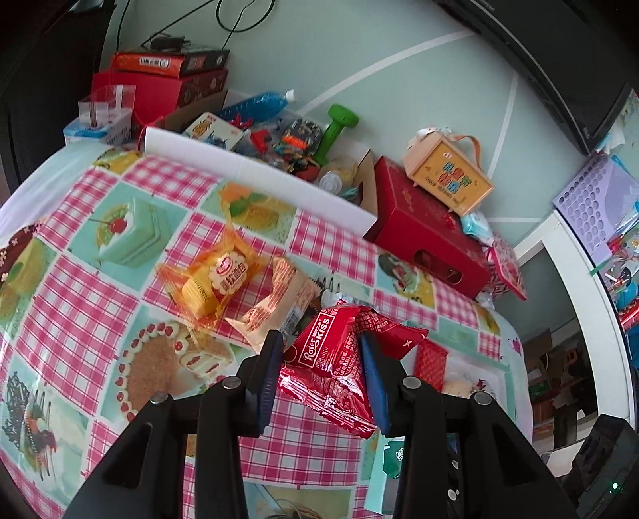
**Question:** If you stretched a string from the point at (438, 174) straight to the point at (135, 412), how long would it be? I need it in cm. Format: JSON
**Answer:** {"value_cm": 65.8}

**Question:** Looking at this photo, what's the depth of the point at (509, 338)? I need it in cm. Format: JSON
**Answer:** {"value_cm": 44.6}

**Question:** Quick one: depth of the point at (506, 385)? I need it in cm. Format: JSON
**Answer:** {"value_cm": 32.5}

